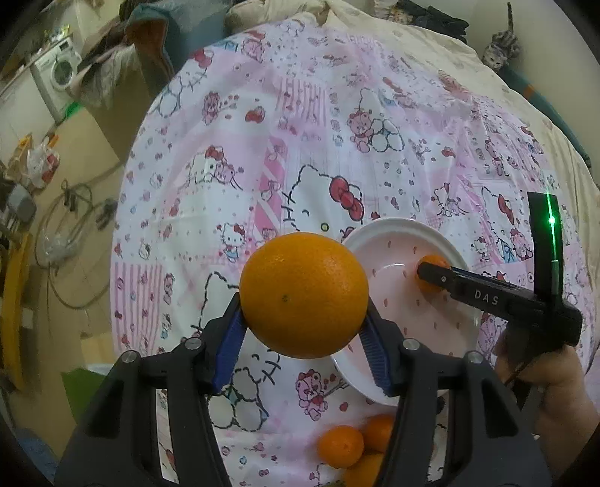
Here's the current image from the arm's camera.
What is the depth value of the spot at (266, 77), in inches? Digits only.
11.4
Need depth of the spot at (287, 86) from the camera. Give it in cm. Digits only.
30.0
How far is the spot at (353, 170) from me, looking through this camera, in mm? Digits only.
276
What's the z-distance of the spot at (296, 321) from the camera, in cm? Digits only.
8.7
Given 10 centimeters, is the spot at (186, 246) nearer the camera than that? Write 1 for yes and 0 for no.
0
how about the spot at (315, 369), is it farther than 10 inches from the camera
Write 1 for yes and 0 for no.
0
